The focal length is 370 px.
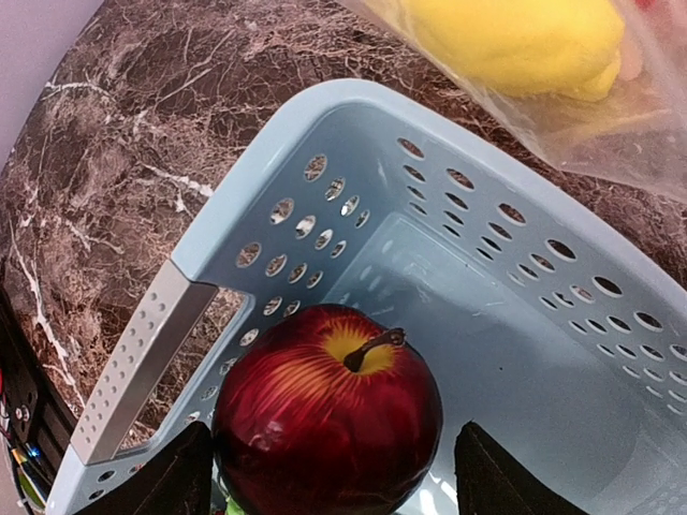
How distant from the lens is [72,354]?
0.21m

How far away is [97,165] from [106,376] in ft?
0.67

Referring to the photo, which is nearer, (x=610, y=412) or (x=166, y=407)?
(x=610, y=412)

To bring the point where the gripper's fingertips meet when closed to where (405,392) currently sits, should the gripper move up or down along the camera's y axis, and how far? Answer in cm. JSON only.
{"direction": "up", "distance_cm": 1.9}

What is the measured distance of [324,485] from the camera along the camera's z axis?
0.246 feet

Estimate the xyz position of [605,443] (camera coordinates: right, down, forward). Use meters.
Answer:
(0.116, 0.079, 0.113)

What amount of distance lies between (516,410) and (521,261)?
0.07 metres

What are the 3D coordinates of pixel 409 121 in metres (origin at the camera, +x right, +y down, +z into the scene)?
(0.017, -0.030, 0.076)

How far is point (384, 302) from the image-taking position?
0.15m

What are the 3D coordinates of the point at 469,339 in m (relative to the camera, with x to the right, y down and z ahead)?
(0.055, 0.033, 0.140)

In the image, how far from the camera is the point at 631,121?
0.13 m

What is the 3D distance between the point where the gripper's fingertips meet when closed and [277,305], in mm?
54

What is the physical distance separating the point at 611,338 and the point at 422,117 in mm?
91

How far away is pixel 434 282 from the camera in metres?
0.15

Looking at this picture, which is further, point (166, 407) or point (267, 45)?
point (267, 45)

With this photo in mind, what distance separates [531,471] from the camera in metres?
0.12

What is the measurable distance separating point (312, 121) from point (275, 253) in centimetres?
4.1

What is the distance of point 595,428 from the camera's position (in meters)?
0.12

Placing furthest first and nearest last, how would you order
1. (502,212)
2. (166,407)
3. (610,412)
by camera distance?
(166,407), (610,412), (502,212)

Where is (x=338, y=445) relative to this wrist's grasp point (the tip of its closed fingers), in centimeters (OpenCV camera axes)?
(0.1, -1.0, -1.8)

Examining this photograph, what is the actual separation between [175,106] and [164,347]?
0.599ft

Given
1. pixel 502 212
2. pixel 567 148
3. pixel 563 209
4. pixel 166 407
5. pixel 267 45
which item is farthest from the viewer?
pixel 267 45

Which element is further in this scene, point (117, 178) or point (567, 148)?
point (117, 178)

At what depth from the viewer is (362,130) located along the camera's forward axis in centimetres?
9.2

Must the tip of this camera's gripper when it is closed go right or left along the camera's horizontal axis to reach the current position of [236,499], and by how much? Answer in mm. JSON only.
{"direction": "left", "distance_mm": 28}

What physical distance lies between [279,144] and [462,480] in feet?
0.33

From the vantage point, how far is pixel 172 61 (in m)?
0.22
